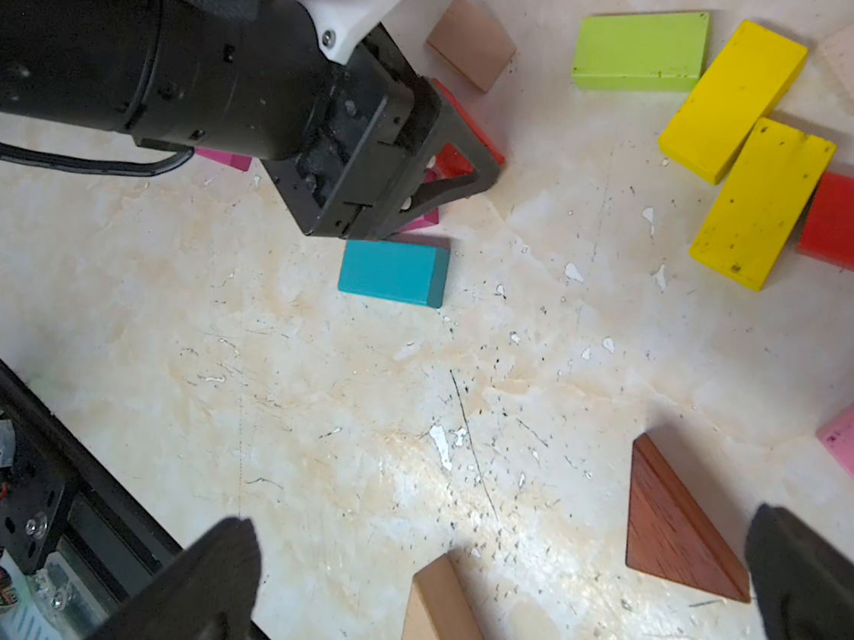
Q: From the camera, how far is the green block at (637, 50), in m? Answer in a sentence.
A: The green block at (637, 50) appears at a camera distance of 0.240 meters.
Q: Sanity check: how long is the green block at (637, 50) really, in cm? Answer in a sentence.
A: The actual length of the green block at (637, 50) is close to 6.0 centimeters.
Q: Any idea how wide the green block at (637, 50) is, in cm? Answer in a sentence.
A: From the image, the width of the green block at (637, 50) is estimated at 3.4 centimeters.
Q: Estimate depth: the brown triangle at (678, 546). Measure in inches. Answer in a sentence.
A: The camera sees the brown triangle at (678, 546) at a depth of 7.2 inches.
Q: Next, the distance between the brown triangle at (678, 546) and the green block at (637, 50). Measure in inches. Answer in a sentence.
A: The straight-line distance between the brown triangle at (678, 546) and the green block at (637, 50) is 7.7 inches.
